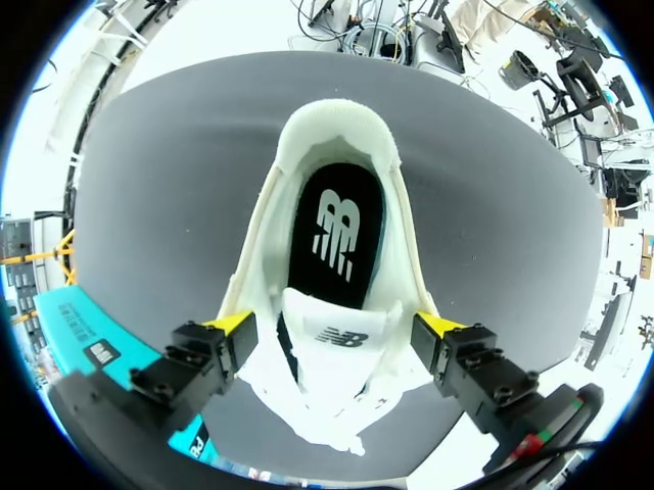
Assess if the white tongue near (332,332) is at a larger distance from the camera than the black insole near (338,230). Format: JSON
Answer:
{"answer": false}
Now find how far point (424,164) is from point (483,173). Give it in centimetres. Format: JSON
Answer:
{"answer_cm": 7.6}
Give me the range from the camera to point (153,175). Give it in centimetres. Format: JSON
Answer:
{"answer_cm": 18.4}
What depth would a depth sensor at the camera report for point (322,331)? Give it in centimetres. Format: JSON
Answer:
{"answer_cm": 10.1}
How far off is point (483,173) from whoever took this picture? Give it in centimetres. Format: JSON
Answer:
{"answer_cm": 18.1}
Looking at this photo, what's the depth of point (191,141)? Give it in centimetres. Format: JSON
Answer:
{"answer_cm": 18.2}
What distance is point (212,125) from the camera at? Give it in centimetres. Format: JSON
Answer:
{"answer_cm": 18.0}
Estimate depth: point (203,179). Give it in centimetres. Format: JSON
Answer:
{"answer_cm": 18.4}
